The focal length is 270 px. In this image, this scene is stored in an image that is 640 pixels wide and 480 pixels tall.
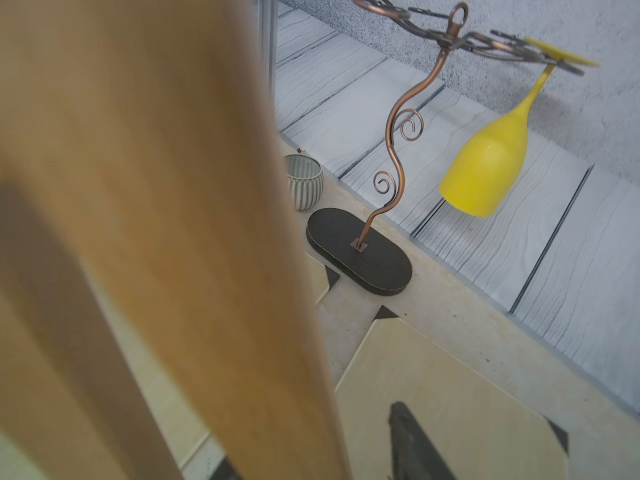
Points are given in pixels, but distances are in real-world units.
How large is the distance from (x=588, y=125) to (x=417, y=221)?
0.908 ft

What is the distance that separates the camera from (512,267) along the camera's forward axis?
0.450m

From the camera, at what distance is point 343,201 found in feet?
1.861

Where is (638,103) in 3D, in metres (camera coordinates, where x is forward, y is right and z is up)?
(0.305, 0.375, 0.151)

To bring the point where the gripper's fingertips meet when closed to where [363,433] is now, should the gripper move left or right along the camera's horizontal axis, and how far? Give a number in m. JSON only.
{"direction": "right", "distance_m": 0.046}

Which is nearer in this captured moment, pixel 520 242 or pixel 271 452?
pixel 271 452

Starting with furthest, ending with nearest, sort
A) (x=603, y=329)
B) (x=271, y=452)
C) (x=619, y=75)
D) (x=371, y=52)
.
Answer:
(x=371, y=52) → (x=603, y=329) → (x=619, y=75) → (x=271, y=452)

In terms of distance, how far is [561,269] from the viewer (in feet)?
1.316

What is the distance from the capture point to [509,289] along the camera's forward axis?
0.461m

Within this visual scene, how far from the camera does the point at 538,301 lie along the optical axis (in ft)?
1.426

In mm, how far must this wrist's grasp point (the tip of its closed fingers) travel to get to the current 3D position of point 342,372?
274

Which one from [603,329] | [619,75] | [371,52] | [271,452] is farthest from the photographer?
[371,52]

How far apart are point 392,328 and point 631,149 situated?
371mm

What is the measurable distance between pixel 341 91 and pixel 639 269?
57.2cm

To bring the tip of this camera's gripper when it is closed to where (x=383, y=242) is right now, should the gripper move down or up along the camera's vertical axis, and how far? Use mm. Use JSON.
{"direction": "up", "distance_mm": 50}

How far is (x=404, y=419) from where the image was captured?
7.9 centimetres

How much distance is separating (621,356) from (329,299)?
17.82 inches

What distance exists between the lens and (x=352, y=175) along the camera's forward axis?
0.638 meters

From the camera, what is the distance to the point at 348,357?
358 mm

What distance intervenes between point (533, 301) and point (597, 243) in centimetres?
12.4

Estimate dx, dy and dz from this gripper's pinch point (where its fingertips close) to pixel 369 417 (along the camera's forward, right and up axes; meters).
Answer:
(0.221, 0.055, -0.146)

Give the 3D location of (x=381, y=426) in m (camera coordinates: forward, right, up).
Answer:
(0.309, 0.075, -0.209)

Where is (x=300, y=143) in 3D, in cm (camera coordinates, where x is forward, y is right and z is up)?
(71.8, -4.9, 23.2)

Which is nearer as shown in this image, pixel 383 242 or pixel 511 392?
pixel 511 392

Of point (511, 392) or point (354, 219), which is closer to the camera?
point (511, 392)

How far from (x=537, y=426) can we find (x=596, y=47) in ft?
1.481

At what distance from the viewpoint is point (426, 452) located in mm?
65
